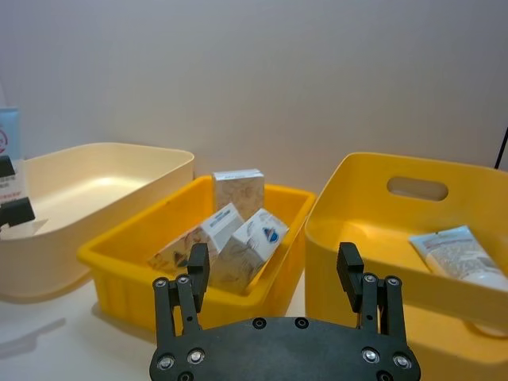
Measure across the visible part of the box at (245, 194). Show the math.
Physical size ≈ 6.2 cm
Endpoints: (214, 196), (264, 193)
Size in the image = sqrt((264 - 214)^2 + (196 - 193)^2) = 50 px
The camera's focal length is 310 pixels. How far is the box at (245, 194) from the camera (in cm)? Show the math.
Distance = focal length * physical size / size in the image = 310 * 6.2 / 50 = 38.4 cm
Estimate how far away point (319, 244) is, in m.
0.216
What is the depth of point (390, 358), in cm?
10.8
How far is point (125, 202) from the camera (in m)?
0.379
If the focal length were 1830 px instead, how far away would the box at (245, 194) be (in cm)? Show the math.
Distance = focal length * physical size / size in the image = 1830 * 6.2 / 50 = 226.9 cm
